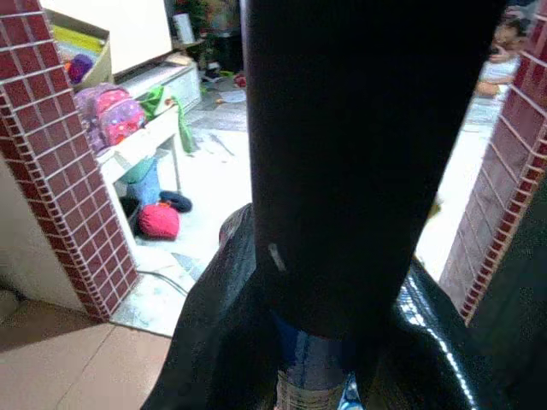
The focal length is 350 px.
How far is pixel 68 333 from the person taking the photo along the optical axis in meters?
0.966

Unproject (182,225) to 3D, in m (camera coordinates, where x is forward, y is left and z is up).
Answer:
(1.327, 0.351, -0.100)

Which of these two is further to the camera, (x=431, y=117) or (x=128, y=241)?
(x=128, y=241)

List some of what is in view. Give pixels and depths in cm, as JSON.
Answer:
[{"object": "pink backpack", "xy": [112, 115], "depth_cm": 100.2}]

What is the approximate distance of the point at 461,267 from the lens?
0.688 meters

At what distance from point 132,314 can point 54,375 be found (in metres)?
0.223

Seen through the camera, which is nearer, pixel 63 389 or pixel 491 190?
pixel 491 190

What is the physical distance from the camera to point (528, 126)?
0.491m

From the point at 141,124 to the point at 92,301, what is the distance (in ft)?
1.816

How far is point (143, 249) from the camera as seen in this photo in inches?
48.16

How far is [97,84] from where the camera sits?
3.593 feet

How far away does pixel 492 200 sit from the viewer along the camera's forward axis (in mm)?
580

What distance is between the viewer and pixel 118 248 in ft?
3.278

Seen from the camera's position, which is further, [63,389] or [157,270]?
[157,270]

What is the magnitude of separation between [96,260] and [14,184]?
26.8 cm

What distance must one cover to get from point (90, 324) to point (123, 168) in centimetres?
45.9

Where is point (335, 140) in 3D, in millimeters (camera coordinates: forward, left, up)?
(52, -9, 9)

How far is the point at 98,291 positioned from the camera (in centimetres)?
94.0
